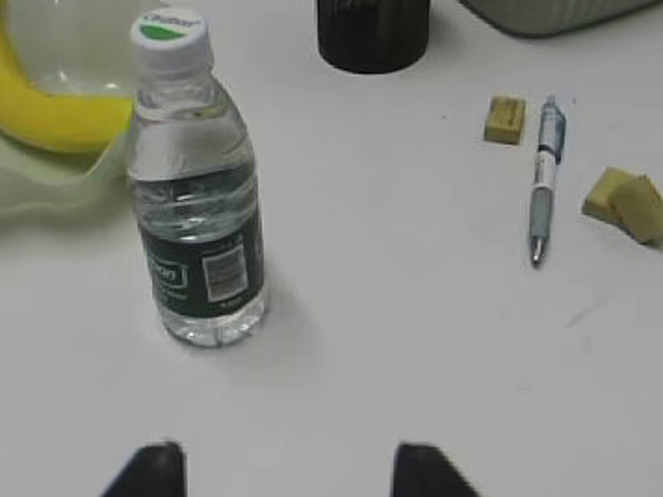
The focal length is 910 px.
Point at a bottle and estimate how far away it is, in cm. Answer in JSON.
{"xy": [192, 169], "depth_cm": 38.5}
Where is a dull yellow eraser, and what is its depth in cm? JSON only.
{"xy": [645, 216], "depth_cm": 47.8}
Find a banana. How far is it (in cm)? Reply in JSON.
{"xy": [64, 123], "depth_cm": 54.3}
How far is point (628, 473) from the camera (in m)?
0.395
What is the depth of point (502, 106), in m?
0.561
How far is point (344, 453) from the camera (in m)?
0.412
